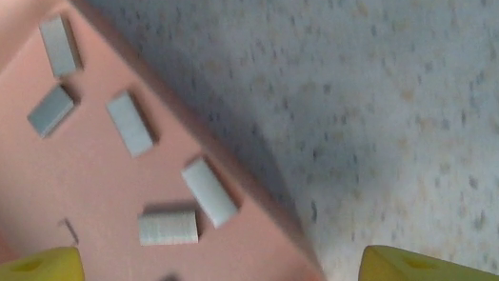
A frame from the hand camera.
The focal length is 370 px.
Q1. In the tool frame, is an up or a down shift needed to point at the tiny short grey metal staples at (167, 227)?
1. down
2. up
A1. 1

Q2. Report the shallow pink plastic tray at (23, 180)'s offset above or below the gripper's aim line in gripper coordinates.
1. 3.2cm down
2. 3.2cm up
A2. 1

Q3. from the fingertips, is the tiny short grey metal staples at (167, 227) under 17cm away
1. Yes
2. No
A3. 1

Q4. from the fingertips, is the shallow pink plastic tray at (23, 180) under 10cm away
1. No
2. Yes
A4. 1

